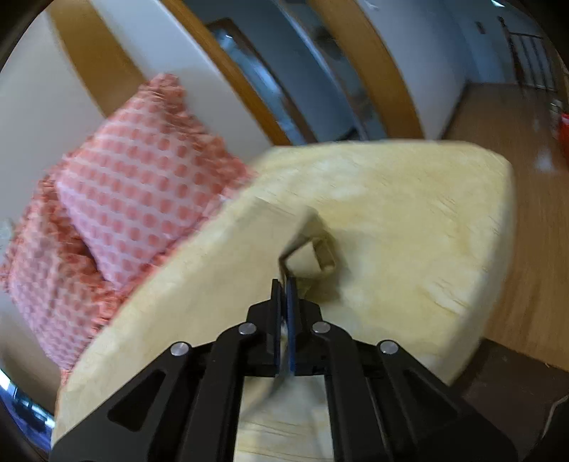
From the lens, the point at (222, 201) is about 40.1 cm away.
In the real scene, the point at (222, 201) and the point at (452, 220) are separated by 37.0 cm, point to point.
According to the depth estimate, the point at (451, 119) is 138.5 cm from the camera.
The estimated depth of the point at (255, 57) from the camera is 183.0 cm.
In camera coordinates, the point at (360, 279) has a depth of 12.8 cm.
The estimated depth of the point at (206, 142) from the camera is 44.3 cm.
